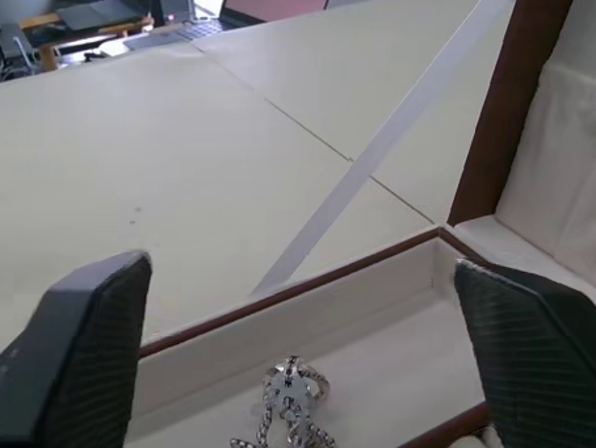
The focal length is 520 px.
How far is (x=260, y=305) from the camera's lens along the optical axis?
171 millimetres

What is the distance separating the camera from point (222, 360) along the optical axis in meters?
0.17

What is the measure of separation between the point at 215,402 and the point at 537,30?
158mm

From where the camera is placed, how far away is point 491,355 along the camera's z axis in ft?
0.30

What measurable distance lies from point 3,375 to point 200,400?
114 mm

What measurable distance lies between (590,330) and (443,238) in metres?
0.12

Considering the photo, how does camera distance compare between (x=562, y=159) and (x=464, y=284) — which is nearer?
(x=464, y=284)

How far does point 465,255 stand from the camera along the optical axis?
184 millimetres

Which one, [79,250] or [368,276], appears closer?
[368,276]

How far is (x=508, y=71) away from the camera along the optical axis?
0.572ft

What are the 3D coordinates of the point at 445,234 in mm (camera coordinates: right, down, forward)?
(54, 4, 193)

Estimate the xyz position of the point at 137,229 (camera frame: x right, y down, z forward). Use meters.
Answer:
(-0.096, 0.003, 0.300)

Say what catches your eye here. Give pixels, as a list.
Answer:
- chain (286, 443)

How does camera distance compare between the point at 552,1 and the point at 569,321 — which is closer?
the point at 569,321

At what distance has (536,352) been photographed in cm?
7.7

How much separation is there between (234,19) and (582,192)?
110.2 cm

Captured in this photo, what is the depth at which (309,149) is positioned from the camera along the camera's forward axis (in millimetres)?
374

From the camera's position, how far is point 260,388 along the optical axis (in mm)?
168
